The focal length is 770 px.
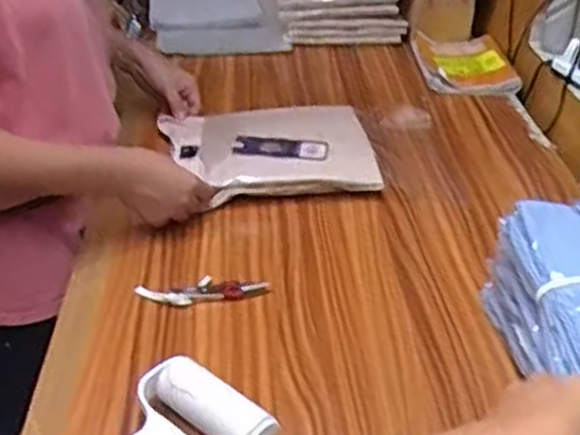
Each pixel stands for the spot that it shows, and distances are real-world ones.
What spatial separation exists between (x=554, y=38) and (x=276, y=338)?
2.366 feet

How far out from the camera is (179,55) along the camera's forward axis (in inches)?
52.93

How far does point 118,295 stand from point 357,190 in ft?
1.088

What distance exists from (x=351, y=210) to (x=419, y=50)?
0.539 metres

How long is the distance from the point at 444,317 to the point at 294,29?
2.396 feet

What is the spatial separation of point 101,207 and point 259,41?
656mm

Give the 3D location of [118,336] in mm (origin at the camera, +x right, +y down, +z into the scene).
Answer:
(-162, 112, 724)

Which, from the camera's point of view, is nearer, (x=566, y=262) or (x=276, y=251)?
(x=566, y=262)

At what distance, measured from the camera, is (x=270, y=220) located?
0.914 metres

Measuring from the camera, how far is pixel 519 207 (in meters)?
0.694

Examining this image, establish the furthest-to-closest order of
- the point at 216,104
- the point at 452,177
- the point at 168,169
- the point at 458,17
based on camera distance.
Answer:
the point at 458,17 > the point at 216,104 > the point at 452,177 > the point at 168,169

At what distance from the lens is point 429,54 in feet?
4.372

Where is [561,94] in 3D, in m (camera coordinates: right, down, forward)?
(0.387, -0.175, 1.102)

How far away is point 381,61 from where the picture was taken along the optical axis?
1324 millimetres

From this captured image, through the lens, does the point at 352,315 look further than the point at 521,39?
No

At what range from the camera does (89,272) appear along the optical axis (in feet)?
2.686

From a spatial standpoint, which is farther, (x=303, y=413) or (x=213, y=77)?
(x=213, y=77)

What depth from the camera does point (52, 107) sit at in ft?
2.690

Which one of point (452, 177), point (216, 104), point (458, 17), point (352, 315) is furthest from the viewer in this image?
point (458, 17)

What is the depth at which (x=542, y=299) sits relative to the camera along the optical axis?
2.054ft

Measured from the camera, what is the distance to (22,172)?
739mm

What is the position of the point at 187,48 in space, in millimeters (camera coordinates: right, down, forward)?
(-183, -301, 1372)

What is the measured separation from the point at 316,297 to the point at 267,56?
666 millimetres
